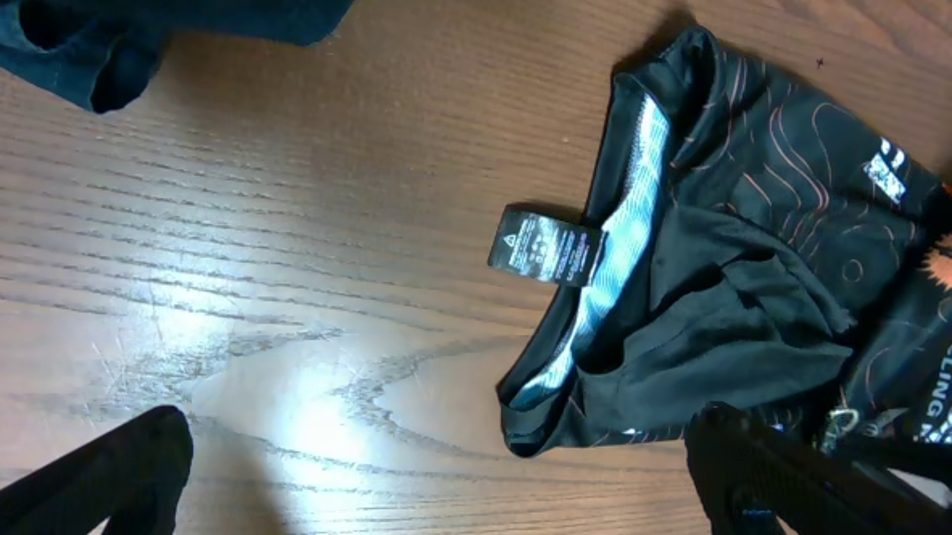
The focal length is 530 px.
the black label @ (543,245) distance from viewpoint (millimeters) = 246
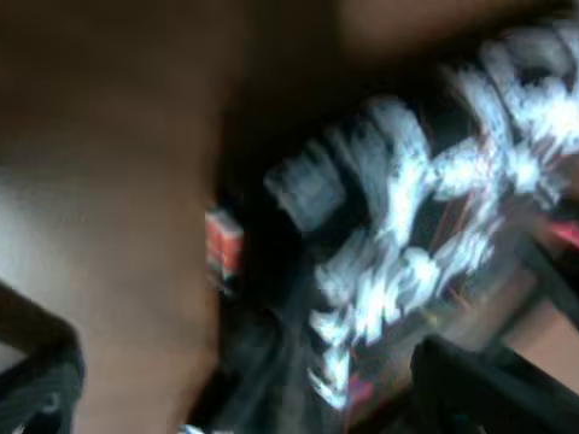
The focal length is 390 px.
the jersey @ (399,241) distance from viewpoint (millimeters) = 105
